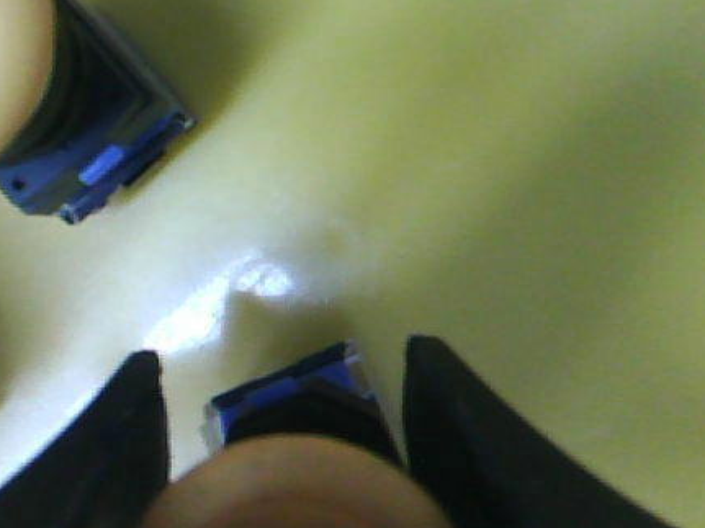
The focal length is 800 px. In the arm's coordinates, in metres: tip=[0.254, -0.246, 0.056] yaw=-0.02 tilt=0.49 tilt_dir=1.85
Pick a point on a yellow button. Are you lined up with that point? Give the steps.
Yellow button: at (301, 510)
Where the gripper would land: (293, 405)
Gap right in the image ≈ 0.006 m
Gap up in the image ≈ -0.004 m
Image right, in the arm's axes = (cos(yaw), sin(yaw)) = (cos(-0.02), sin(-0.02)) = (1.000, -0.020)
Image up, in the arm's axes = (-sin(yaw), cos(yaw)) = (0.020, 1.000)
Move = gap right × image right + gap up × image up = 0.006 × (1.000, -0.020) + (-0.004) × (0.020, 1.000) = (0.006, -0.004) m
New position = tip + move = (0.254, -0.246) + (0.006, -0.004) = (0.260, -0.250) m
Distance to move = √(0.006² + (-0.004)²) = 0.007 m
Lined up (within 0.02 m)? 0.007 < 0.02, so yes
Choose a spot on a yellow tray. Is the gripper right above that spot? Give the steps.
Yellow tray: at (498, 92)
Where the gripper would land: (293, 405)
Gap right in the image ≈ 0.037 m
Gap up in the image ≈ 0.055 m
Image right, in the arm's axes = (cos(yaw), sin(yaw)) = (cos(-0.02), sin(-0.02)) = (1.000, -0.020)
Image up, in the arm's axes = (-sin(yaw), cos(yaw)) = (0.020, 1.000)
Move = gap right × image right + gap up × image up = 0.037 × (1.000, -0.020) + 0.055 × (0.020, 1.000) = (0.038, 0.054) m
New position = tip + move = (0.254, -0.246) + (0.038, 0.054) = (0.292, -0.192) m
Distance to move = √(0.038² + 0.054²) = 0.066 m
Lined up (within 0.02 m)? 0.066 ≥ 0.02, so no
